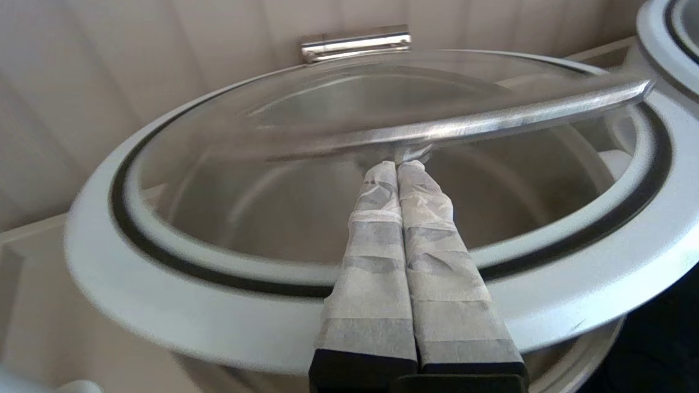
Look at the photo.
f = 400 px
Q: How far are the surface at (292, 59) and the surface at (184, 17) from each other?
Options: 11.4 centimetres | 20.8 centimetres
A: 11.4 centimetres
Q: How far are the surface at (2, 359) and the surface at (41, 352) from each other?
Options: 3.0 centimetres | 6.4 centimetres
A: 3.0 centimetres
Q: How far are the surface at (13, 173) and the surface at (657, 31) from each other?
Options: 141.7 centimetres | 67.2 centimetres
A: 67.2 centimetres
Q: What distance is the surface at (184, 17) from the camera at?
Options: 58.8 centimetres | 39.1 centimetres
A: 39.1 centimetres
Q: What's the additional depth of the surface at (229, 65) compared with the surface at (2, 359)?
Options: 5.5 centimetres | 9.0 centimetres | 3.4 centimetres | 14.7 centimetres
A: 9.0 centimetres
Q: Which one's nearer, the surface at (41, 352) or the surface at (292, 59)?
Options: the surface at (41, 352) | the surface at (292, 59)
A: the surface at (41, 352)
